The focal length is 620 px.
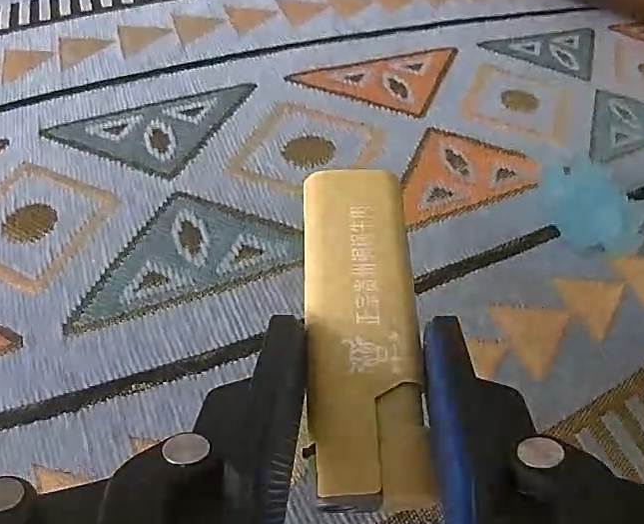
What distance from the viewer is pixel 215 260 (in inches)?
7.13

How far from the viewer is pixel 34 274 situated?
0.170m

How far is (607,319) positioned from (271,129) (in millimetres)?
135

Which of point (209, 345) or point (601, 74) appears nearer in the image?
point (209, 345)

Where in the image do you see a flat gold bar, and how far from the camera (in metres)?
(357, 299), 0.125 metres

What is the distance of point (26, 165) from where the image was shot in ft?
0.644

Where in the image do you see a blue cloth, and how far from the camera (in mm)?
(128, 149), 206 mm

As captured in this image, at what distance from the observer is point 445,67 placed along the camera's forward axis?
26.0cm

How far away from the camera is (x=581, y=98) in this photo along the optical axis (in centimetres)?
25.8

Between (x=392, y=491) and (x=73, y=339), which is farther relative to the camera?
(x=73, y=339)

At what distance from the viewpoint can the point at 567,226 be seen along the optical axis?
20.5 centimetres

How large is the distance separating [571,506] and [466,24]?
269mm

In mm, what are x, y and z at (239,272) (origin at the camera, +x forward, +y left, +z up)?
(180, 24, -3)

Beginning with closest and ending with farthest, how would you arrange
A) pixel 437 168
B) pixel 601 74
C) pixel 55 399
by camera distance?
1. pixel 55 399
2. pixel 437 168
3. pixel 601 74

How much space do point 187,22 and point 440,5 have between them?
0.133 metres

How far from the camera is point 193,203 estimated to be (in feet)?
0.639

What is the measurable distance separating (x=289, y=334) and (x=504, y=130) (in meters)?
0.158

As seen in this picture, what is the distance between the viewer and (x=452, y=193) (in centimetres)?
21.0

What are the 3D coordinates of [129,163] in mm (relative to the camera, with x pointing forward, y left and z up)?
(202, 66, 32)
